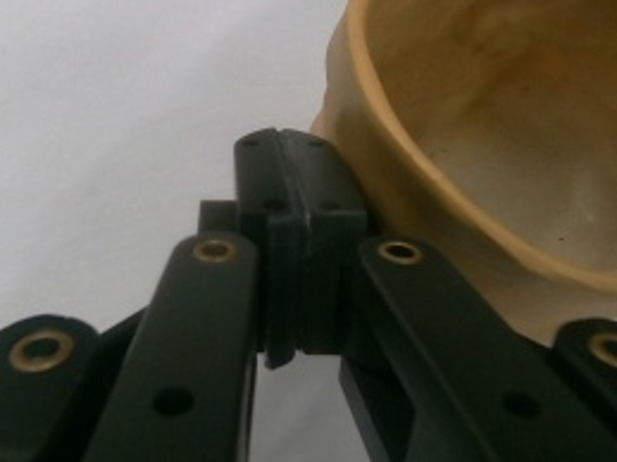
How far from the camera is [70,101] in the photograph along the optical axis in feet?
0.49

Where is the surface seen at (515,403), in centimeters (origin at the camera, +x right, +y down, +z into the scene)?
(2.2, 1.8, 5.8)

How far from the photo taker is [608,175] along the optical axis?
13.3 cm

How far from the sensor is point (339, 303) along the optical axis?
0.305ft

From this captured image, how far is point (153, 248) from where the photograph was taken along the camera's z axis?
0.14m

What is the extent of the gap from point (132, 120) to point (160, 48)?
0.03 meters

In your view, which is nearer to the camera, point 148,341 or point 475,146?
point 148,341

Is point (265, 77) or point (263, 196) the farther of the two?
point (265, 77)

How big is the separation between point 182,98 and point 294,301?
87mm

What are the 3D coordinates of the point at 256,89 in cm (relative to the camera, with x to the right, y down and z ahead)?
(-1.6, -4.3, 15.6)

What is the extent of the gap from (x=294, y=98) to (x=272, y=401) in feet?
0.28

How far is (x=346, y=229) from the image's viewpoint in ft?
0.29

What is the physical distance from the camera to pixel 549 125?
5.53 inches

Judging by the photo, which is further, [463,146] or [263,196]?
[463,146]

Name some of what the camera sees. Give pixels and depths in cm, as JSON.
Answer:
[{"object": "tan cup", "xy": [499, 163], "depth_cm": 14.6}]

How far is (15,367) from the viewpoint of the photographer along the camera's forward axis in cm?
5.8

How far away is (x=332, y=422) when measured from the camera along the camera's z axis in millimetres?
127
